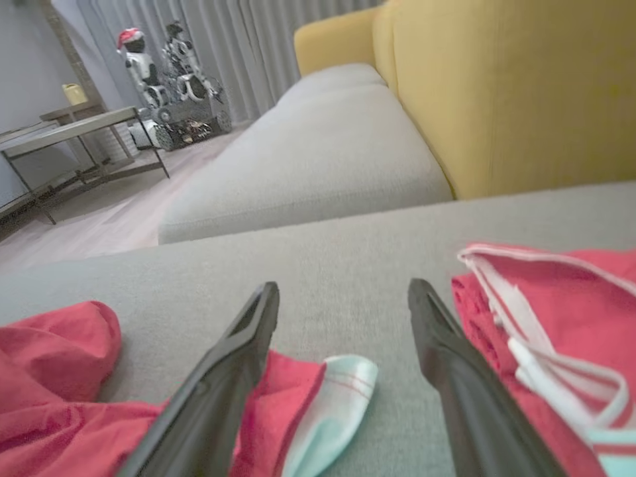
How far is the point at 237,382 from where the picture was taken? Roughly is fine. About 7 cm.
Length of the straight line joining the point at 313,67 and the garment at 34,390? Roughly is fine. About 290 cm.
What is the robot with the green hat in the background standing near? The hat is red, not green; it stands near the curtains
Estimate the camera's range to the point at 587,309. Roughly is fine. About 17 cm.
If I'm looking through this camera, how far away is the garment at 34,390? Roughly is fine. About 18 cm.
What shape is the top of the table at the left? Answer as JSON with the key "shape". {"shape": "rectangular"}
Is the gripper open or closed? It is open
